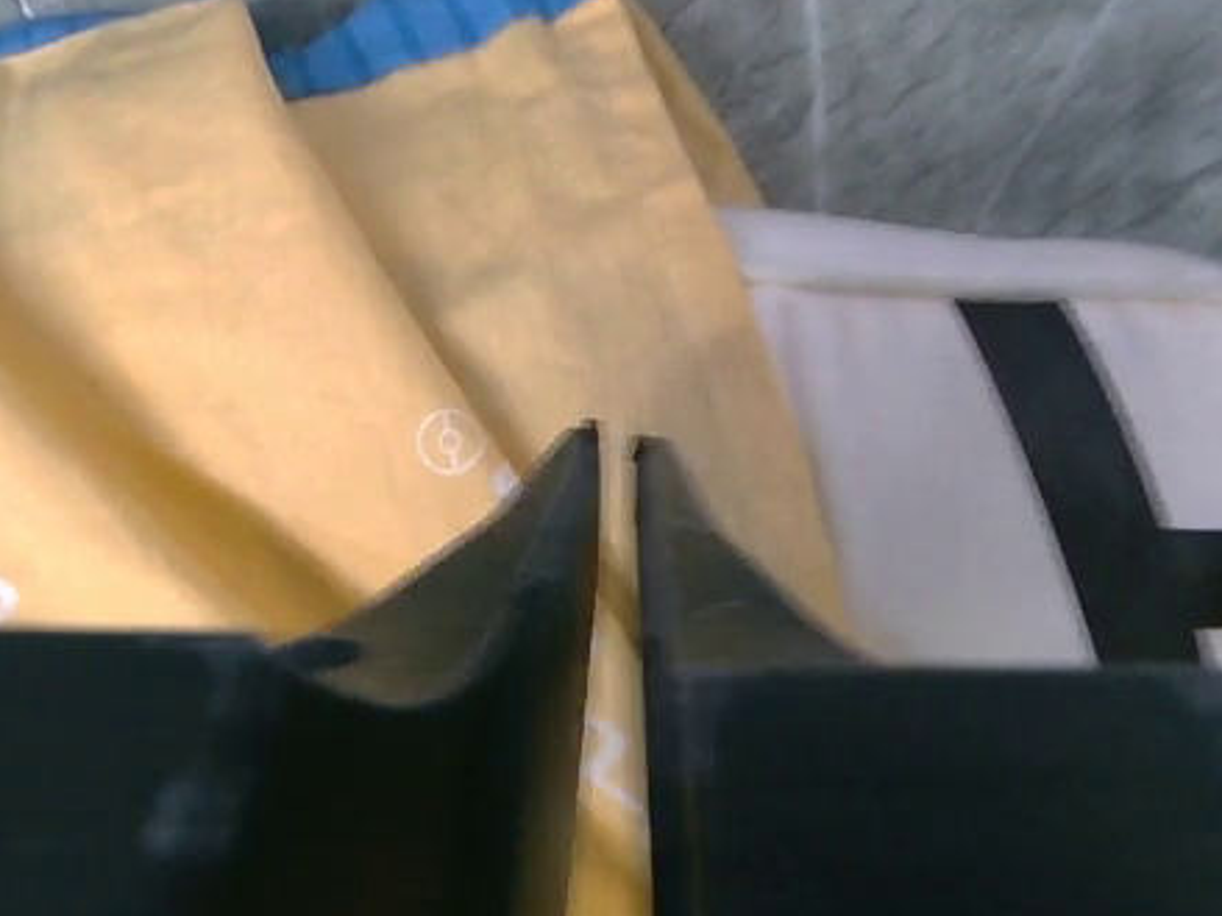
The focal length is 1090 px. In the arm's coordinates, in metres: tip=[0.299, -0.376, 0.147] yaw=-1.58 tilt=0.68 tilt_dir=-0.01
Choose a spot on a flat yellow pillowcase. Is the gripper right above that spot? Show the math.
Flat yellow pillowcase: at (196, 293)
Going straight down, the gripper lands at: (627, 398)
Gap right in the picture ~ -0.074 m
Gap up in the picture ~ 0.014 m
Picture right, in the arm's axes = (cos(yaw), sin(yaw)) = (cos(-1.58), sin(-1.58)) = (-0.009, -1.000)
Picture up, in the arm's axes = (-sin(yaw), cos(yaw)) = (1.000, -0.009)
Move = gap right * picture right + gap up * picture up = -0.074 * (-0.009, -1.000) + 0.014 * (1.000, -0.009) = (0.015, 0.074) m
Goal = tip + move = (0.299, -0.376) + (0.015, 0.074) = (0.314, -0.302) m
Length of the move = sqrt(0.015**2 + 0.074**2) = 0.076 m
Lined up (within 0.02 m)? 0.076 >= 0.02, so no
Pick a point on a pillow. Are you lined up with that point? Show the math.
Pillow: at (1028, 460)
Going straight down, the gripper lands at: (627, 398)
Gap right in the picture ~ 0.064 m
Gap up in the picture ~ -0.008 m
Picture right, in the arm's axes = (cos(yaw), sin(yaw)) = (cos(-1.58), sin(-1.58)) = (-0.009, -1.000)
Picture up, in the arm's axes = (-sin(yaw), cos(yaw)) = (1.000, -0.009)
Move = gap right * picture right + gap up * picture up = 0.064 * (-0.009, -1.000) + (-0.008) * (1.000, -0.009) = (-0.009, -0.064) m
Goal = tip + move = (0.299, -0.376) + (-0.009, -0.064) = (0.290, -0.440) m
Length of the move = sqrt((-0.009)**2 + (-0.064)**2) = 0.065 m
Lined up (within 0.02 m)? 0.065 >= 0.02, so no
